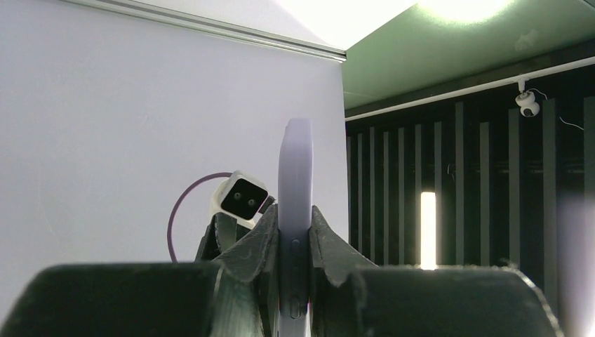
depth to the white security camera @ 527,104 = 152.6 cm
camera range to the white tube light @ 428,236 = 208.5 cm
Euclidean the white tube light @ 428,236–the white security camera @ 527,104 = 100.9 cm
